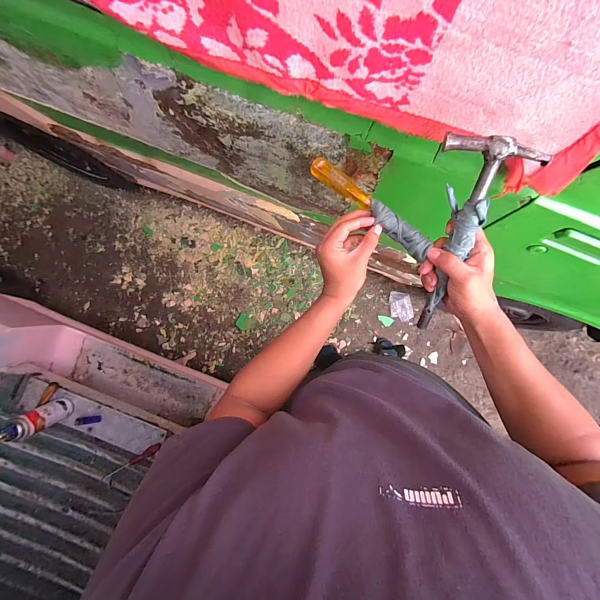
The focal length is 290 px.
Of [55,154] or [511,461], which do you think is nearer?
[511,461]

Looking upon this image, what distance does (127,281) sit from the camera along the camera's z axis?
142.2cm

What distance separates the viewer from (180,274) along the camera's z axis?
1.435 m

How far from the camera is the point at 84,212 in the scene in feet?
4.807

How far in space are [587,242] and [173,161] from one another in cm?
94.8

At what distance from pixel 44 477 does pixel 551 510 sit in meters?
1.271

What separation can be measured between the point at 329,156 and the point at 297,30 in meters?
0.199

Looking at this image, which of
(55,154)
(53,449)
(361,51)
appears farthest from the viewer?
(55,154)

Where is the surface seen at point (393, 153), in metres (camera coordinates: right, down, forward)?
(0.146, -0.228, 0.451)

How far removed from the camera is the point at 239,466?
24.0 centimetres

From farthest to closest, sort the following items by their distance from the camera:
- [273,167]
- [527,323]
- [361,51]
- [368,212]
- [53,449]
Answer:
[527,323], [53,449], [273,167], [368,212], [361,51]

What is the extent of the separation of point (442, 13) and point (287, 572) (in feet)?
1.523

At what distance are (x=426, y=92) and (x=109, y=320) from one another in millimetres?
1628

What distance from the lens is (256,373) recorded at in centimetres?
40.4

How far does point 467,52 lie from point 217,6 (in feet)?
0.922

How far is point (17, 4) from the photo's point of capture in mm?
427

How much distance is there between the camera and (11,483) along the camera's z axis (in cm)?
89.1

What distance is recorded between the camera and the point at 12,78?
660 millimetres

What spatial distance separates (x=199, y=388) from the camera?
3.676 ft

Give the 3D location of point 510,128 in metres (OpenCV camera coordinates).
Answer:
(0.250, -0.204, 0.344)

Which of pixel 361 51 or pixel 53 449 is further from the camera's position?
pixel 53 449

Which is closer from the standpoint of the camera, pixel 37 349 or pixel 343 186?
pixel 343 186

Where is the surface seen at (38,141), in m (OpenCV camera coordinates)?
(-1.150, -0.696, 1.271)
